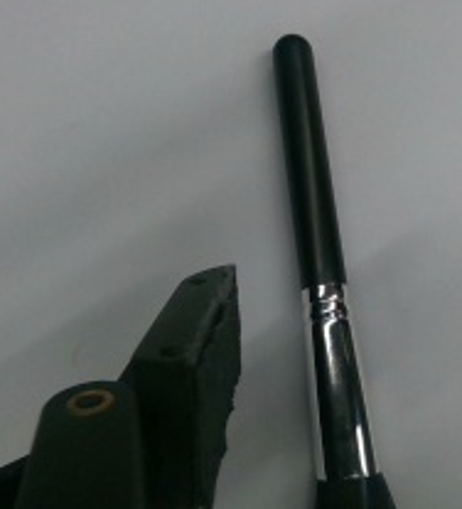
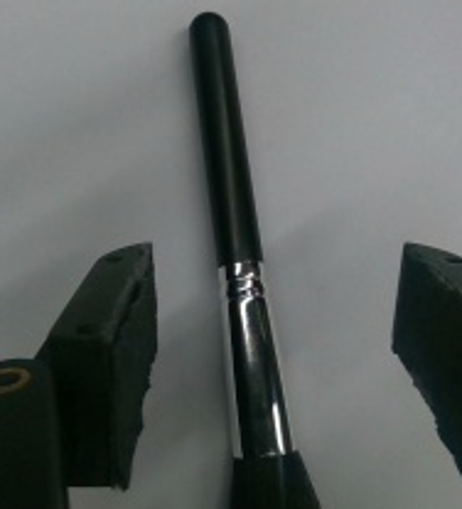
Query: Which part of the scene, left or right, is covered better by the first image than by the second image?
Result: left
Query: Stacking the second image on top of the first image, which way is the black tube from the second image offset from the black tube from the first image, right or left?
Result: left
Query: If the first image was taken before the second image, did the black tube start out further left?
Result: no
